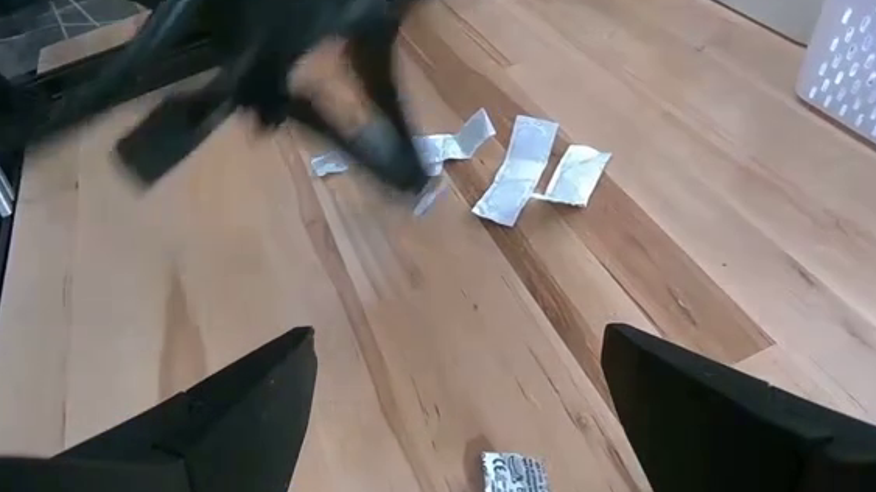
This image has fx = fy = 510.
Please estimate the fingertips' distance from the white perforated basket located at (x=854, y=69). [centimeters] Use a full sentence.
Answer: The white perforated basket located at (x=854, y=69) sits 32.4 centimeters from the gripper's fingertips.
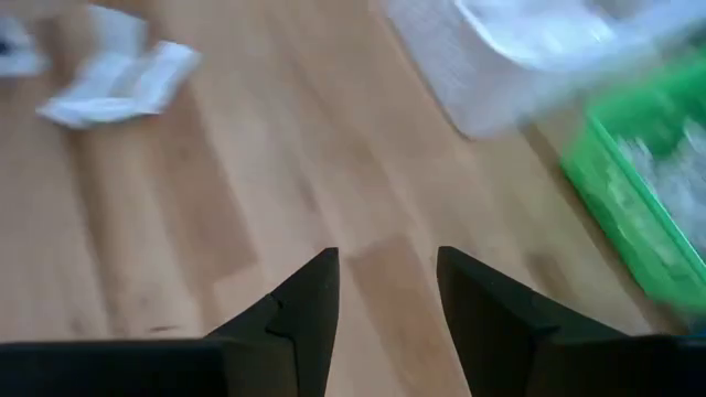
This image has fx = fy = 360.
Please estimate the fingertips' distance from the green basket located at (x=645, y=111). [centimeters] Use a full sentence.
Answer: The green basket located at (x=645, y=111) sits 19.3 centimeters from the gripper's fingertips.
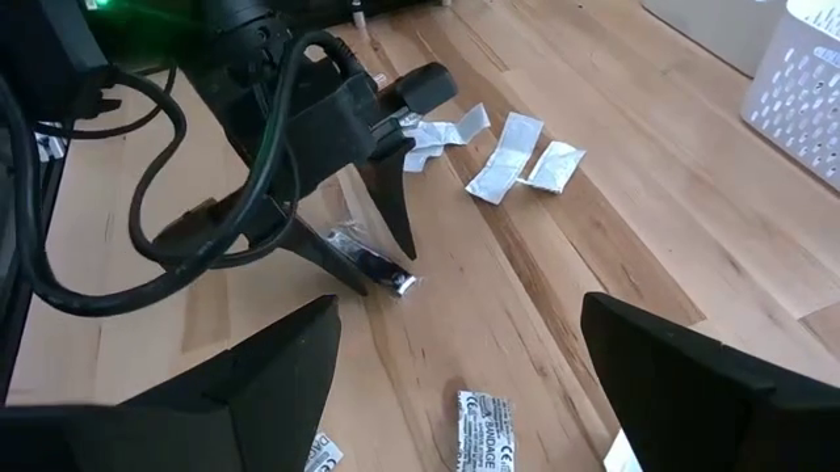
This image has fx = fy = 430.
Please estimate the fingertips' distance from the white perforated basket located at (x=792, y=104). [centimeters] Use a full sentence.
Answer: The white perforated basket located at (x=792, y=104) sits 32.3 centimeters from the gripper's fingertips.
